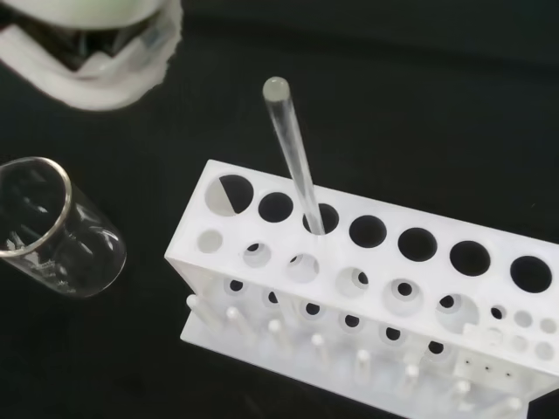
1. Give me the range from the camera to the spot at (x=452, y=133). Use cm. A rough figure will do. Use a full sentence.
The spot at (x=452, y=133) lies at roughly 44 centimetres from the camera.
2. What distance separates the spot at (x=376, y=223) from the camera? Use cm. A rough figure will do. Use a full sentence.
Relative to the camera, the spot at (x=376, y=223) sits at a depth of 41 centimetres.
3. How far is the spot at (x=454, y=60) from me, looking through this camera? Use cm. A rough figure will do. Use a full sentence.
The distance between the lens and the spot at (x=454, y=60) is 47 centimetres.
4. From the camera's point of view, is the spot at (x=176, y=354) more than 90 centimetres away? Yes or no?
no
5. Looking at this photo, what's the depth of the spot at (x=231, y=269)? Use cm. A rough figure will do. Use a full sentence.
The spot at (x=231, y=269) has a depth from the camera of 31 centimetres.
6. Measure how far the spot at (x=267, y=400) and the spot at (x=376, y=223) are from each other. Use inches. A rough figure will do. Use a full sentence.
From the spot at (x=267, y=400) to the spot at (x=376, y=223) it is 6 inches.
